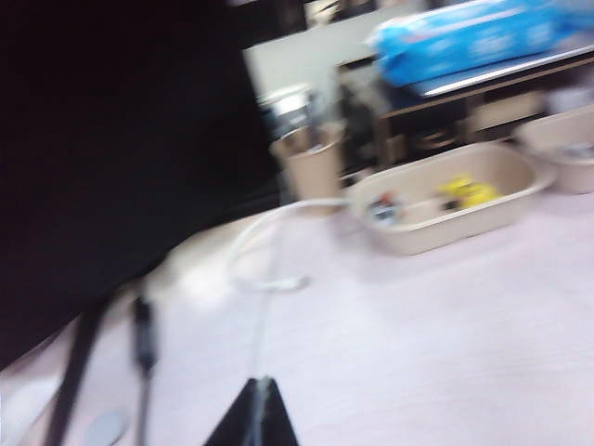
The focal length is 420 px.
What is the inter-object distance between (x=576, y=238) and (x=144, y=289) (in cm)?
44.4

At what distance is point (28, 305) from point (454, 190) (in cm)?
42.4

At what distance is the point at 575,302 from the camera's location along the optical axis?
33.8cm

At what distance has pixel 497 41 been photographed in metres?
0.449

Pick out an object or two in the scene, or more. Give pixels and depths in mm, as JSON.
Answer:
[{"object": "light-blue-headed doll", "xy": [385, 209], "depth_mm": 425}, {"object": "yellow doll", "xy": [469, 192], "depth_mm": 446}]

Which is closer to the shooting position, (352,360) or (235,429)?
(235,429)

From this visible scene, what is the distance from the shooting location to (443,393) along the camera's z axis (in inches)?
11.82

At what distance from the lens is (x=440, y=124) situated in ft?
1.524

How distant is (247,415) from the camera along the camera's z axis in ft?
0.270

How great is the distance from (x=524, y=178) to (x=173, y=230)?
0.368 m

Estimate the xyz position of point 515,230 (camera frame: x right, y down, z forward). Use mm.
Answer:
(209, 7, 420)

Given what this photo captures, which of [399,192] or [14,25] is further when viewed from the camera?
[399,192]

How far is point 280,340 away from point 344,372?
0.068 m

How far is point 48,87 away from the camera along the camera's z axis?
0.323 metres

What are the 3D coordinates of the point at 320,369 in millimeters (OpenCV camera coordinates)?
(13, 117, 339)

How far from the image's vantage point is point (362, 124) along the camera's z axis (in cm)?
51.5

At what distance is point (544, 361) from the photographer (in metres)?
0.303

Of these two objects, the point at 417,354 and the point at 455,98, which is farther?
the point at 455,98
